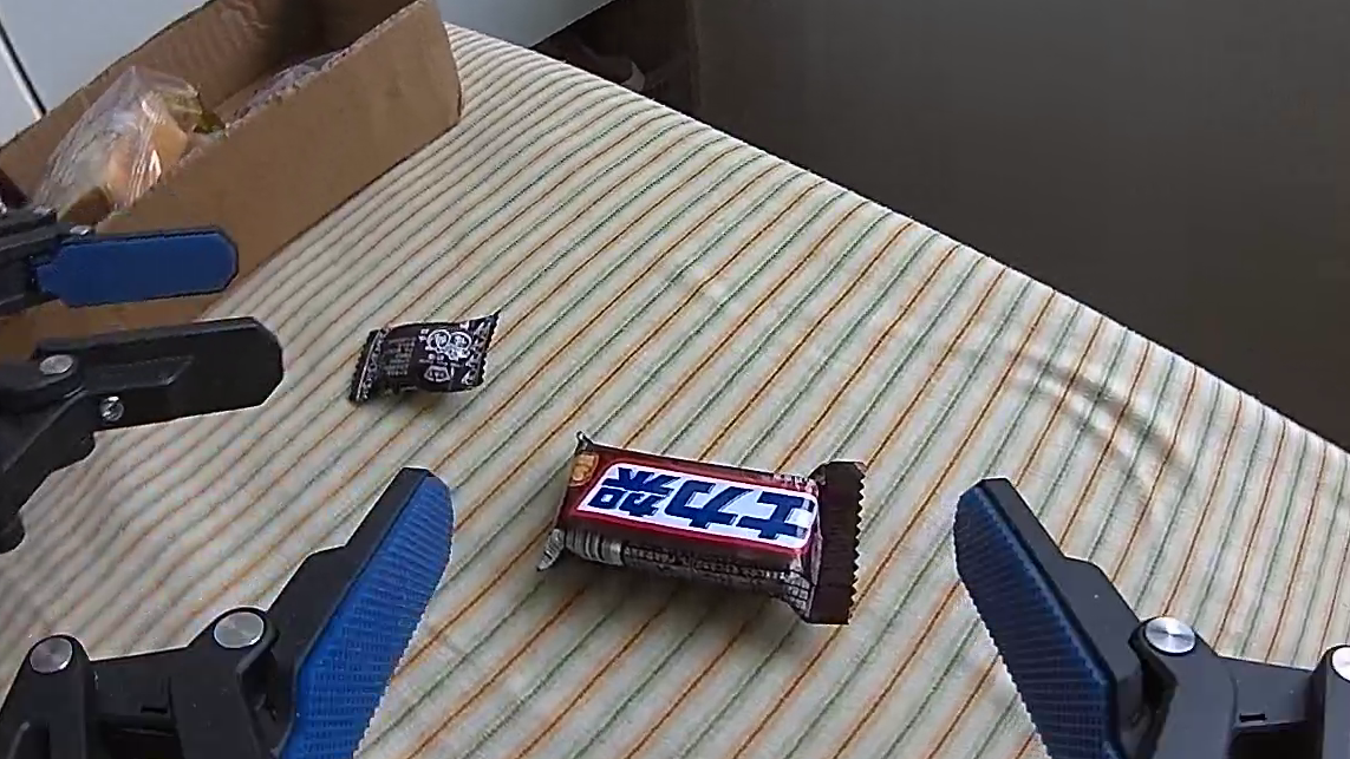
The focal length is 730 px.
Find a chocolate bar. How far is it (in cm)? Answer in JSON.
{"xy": [690, 519], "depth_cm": 16.0}
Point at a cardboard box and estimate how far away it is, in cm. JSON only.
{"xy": [295, 157], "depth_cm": 24.0}
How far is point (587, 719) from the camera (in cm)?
14.7
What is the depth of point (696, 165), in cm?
27.2
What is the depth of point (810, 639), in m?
0.158
